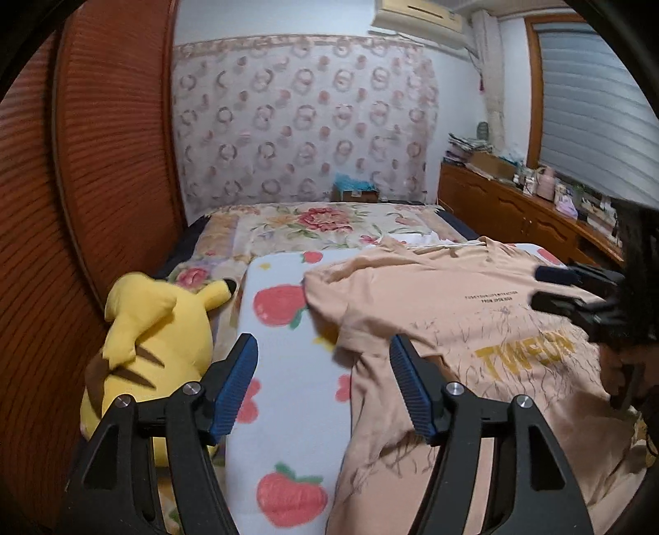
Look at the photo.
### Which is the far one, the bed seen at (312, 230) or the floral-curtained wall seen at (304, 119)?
the floral-curtained wall

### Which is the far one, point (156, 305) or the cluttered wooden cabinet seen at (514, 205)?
the cluttered wooden cabinet seen at (514, 205)

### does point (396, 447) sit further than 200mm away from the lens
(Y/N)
N

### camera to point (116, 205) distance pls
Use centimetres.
53.3cm

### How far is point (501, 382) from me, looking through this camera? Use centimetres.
17.5cm

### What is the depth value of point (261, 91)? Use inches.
56.3in

